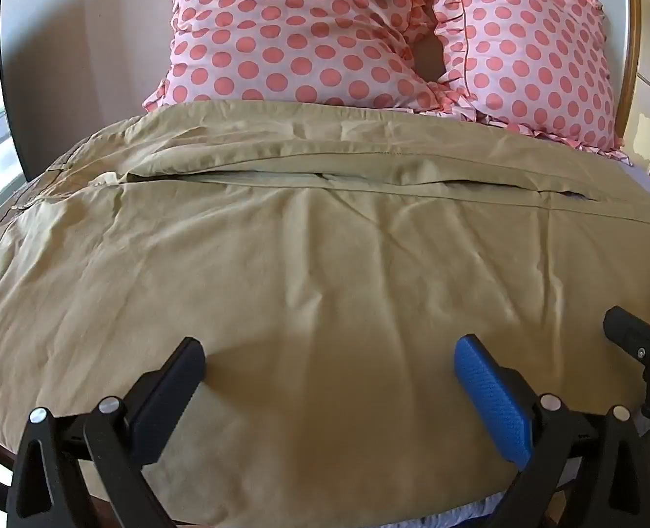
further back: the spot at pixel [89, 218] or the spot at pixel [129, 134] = the spot at pixel [129, 134]
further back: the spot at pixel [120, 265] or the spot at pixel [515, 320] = the spot at pixel [120, 265]
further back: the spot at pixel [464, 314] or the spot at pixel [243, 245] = the spot at pixel [243, 245]
